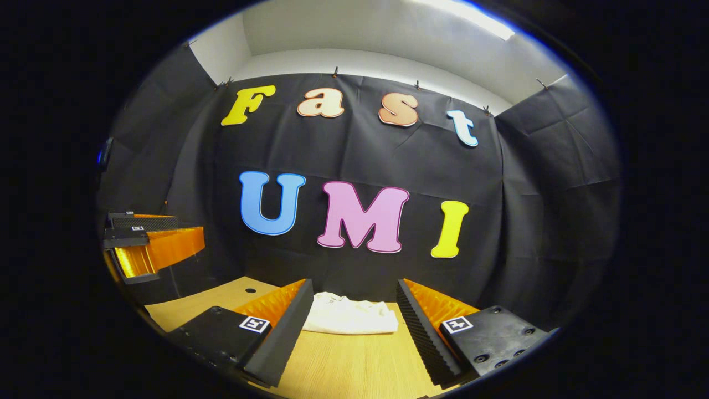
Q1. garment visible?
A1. yes

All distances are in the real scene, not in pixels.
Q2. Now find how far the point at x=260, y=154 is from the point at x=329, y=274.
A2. around 699 mm

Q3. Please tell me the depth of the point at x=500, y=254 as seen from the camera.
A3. around 719 mm

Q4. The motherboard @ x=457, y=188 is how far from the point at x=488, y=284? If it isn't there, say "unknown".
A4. unknown

